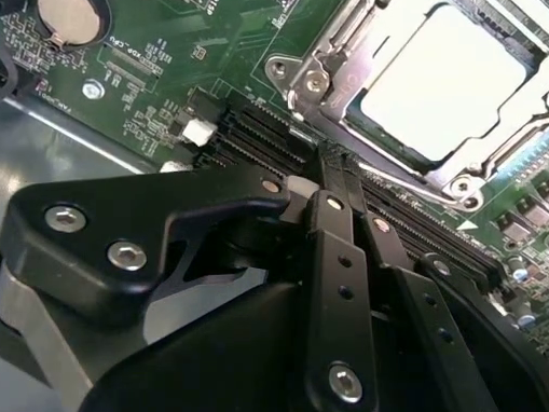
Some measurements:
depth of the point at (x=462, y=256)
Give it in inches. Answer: approximately 7.2 inches
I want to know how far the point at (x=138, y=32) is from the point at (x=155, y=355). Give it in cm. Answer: approximately 12.0 centimetres
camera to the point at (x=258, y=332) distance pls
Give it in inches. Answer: approximately 2.9 inches
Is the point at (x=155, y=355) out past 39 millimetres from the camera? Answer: yes
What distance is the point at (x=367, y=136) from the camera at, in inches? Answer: approximately 6.1 inches
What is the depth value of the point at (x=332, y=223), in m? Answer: approximately 0.109 metres
